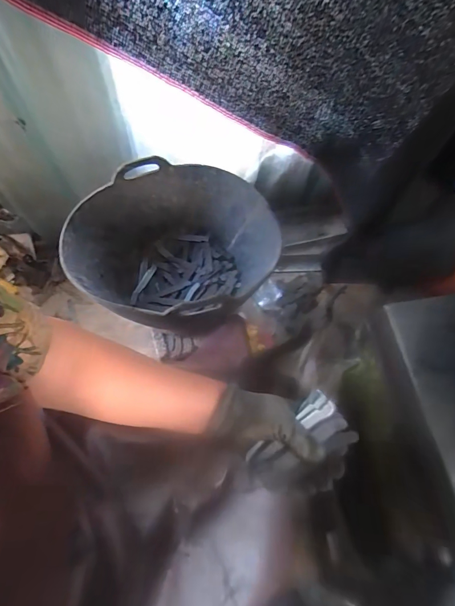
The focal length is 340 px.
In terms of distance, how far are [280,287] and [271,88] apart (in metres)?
0.682

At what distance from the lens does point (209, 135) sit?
1050 millimetres

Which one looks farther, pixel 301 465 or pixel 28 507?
pixel 301 465

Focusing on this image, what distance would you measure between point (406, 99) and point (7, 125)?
3.468ft

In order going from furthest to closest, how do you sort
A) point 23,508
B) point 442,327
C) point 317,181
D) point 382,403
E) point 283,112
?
point 317,181
point 283,112
point 382,403
point 442,327
point 23,508

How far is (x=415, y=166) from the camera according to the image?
44.23 inches

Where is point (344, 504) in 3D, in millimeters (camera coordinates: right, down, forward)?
(166, 287, 477)

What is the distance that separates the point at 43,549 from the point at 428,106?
1.221 m

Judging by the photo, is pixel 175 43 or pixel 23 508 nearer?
pixel 23 508

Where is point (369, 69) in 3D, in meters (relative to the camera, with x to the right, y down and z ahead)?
(0.373, -0.615, 0.881)

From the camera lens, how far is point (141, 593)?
35.2 centimetres

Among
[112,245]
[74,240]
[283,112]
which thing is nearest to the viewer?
[74,240]

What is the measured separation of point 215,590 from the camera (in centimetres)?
40.4

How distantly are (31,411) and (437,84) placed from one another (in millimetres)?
1164

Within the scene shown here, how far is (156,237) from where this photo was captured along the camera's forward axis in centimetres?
87.9

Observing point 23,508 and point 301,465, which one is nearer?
point 23,508

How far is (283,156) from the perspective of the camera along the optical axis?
114.3cm

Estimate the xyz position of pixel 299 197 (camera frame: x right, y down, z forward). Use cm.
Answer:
(29.9, -44.2, 140.1)

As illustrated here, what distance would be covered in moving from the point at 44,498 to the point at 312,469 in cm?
27.6

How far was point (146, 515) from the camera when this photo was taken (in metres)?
0.401

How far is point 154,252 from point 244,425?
596mm

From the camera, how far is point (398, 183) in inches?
46.53

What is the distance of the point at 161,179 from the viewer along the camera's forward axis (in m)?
0.763
